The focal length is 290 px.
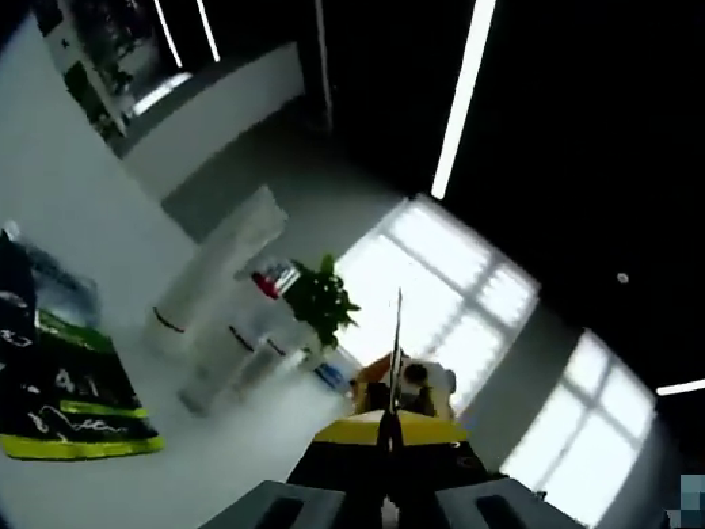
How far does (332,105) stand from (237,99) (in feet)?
3.56

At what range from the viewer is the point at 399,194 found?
3.05 metres

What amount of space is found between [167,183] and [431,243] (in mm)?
2741

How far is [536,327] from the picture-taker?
2369mm

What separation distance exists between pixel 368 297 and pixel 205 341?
2.36 meters

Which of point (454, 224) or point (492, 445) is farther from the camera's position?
point (454, 224)

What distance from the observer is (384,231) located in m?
2.91

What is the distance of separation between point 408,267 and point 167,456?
2.71 m

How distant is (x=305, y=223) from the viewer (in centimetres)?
293.0

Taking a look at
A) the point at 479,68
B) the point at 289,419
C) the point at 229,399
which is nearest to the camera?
the point at 229,399

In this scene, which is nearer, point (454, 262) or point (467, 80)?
point (467, 80)

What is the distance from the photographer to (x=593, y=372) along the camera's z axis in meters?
2.06

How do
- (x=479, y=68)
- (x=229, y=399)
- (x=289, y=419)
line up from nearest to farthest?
(x=229, y=399) < (x=289, y=419) < (x=479, y=68)

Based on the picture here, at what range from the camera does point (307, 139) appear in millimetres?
3515

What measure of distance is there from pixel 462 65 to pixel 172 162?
2.53 meters

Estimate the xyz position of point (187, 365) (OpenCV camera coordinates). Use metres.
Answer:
(-0.180, 0.104, 0.259)

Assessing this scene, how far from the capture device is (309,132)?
3.58 m

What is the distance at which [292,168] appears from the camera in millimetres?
3284

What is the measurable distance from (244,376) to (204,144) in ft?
9.25

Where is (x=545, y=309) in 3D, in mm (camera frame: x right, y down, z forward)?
(1962, 447, 2437)

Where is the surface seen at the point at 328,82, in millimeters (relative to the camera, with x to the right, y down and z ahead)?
(-296, -1907, 2577)

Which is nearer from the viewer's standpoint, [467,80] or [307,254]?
[467,80]

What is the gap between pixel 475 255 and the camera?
9.072ft
